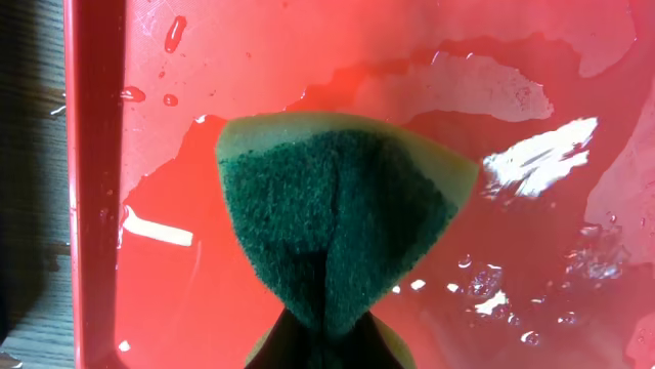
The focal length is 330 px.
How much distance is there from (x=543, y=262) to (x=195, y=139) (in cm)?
20.9

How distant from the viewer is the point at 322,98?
5.95 inches

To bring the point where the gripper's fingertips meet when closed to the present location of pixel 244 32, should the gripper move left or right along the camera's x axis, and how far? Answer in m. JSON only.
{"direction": "left", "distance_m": 0.034}

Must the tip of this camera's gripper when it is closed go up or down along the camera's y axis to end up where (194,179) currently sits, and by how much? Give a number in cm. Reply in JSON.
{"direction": "up", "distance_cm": 3.6}

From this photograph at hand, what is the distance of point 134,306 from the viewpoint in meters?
0.185

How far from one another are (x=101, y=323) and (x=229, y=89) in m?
0.148

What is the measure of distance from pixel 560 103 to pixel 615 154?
4.9 cm

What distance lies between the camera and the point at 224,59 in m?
0.141

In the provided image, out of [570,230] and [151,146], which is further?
[570,230]

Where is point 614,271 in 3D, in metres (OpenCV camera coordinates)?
(0.182, 0.054, 0.208)

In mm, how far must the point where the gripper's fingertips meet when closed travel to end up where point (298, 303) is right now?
27

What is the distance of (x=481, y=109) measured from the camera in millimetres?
160

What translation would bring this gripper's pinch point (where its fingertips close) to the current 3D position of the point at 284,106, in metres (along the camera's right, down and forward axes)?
(-0.019, -0.070, 0.055)

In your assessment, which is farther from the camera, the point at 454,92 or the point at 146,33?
the point at 454,92

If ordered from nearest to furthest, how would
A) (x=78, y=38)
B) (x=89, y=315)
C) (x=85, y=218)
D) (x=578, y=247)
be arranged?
1. (x=78, y=38)
2. (x=85, y=218)
3. (x=89, y=315)
4. (x=578, y=247)

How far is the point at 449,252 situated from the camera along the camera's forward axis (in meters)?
0.191

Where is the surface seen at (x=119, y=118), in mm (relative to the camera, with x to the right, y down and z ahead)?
(-92, -30, 145)

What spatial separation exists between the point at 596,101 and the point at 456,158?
0.074 metres

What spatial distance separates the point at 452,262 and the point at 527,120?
87 mm

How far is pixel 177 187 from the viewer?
0.528ft

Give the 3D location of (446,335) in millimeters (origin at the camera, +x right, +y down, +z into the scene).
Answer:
(78, 99, 217)

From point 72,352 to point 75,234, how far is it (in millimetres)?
97

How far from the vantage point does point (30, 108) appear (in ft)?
0.467

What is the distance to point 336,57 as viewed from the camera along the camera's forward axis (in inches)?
5.70

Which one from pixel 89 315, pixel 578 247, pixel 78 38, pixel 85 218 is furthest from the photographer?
pixel 578 247

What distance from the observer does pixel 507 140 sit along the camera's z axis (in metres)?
0.167
